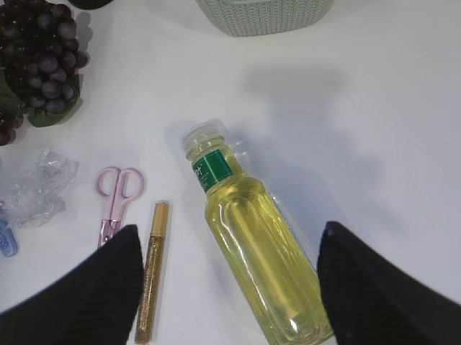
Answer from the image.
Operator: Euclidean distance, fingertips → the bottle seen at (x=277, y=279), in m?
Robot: 0.176 m
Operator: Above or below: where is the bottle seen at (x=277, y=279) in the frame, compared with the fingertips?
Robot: below
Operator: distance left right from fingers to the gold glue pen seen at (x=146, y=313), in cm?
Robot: 7.4 cm to the left
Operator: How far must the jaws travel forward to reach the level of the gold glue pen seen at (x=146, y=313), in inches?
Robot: 5.6 in
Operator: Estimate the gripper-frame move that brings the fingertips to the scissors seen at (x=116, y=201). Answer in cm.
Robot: 11.1 cm to the left; 11.6 cm down; 21.5 cm forward
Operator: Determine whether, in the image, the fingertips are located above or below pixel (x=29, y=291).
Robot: above
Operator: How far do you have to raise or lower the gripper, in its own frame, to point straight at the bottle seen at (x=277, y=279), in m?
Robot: 0.128 m down
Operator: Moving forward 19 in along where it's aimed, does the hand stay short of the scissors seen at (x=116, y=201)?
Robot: no
